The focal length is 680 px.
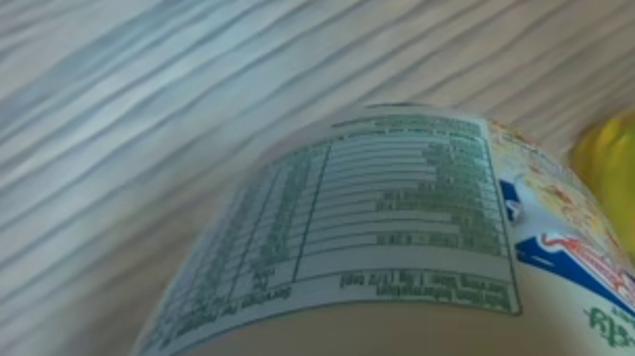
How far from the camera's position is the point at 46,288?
0.764 feet

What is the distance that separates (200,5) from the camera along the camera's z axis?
9.38 inches

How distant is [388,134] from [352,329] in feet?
0.125

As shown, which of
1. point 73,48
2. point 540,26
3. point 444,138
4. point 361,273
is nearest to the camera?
point 361,273

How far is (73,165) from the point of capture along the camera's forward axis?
0.766ft

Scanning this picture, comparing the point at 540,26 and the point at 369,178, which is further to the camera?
the point at 540,26

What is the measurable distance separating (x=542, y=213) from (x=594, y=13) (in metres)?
0.214

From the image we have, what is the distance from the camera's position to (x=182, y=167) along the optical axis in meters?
0.239

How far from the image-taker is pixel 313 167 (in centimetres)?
8.9

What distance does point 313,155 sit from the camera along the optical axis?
9.2cm

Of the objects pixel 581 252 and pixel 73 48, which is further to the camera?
pixel 73 48

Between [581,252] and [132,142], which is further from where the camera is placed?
[132,142]

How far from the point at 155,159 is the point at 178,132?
12mm

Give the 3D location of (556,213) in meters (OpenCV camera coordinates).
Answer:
(0.029, 0.004, 0.079)

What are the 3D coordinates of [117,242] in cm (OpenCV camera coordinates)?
(-6.6, 2.1, 23.6)

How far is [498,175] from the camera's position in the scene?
83 millimetres

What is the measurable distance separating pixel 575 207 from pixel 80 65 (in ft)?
0.624

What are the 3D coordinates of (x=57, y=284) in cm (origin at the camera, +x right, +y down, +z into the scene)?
(-8.4, 3.5, 23.3)

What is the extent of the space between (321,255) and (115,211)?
178mm

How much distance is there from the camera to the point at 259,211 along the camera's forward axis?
3.38 inches

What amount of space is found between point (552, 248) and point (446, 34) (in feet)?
0.631

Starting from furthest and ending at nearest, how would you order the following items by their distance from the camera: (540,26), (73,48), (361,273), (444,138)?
(540,26) → (73,48) → (444,138) → (361,273)

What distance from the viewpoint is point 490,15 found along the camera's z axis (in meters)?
0.254
